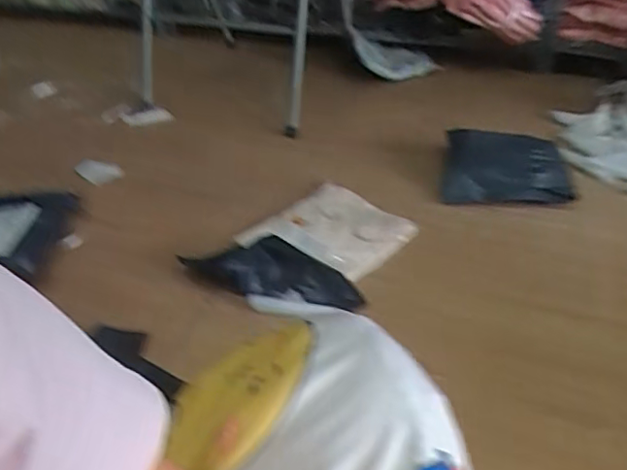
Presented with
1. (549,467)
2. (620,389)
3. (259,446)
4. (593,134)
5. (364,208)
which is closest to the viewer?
(259,446)

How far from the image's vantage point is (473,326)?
2.842 feet

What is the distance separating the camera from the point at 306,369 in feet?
1.43

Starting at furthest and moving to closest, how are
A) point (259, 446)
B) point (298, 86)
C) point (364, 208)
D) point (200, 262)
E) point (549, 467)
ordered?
point (298, 86), point (364, 208), point (200, 262), point (549, 467), point (259, 446)

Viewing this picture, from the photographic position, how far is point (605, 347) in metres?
0.83

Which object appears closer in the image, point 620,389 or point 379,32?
point 620,389

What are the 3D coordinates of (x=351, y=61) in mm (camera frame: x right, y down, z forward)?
(113, -509, 1657)

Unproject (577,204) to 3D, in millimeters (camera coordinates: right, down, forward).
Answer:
(496, -58, 1062)

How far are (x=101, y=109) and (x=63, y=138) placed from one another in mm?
137

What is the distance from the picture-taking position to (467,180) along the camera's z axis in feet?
3.69

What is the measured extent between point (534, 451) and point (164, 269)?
2.046 feet

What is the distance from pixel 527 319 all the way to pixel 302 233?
414mm

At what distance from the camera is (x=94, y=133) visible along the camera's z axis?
1399mm

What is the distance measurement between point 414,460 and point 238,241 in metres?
0.67

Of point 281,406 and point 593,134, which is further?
point 593,134

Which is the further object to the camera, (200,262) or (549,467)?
(200,262)

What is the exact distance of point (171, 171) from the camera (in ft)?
4.13

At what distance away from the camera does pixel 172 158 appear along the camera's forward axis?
1.27m

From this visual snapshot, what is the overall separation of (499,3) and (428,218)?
0.70 m

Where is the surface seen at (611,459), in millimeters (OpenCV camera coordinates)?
(364, 274, 688)

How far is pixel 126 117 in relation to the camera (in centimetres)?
142.8

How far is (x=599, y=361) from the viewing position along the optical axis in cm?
81.5

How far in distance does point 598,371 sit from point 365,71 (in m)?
1.12
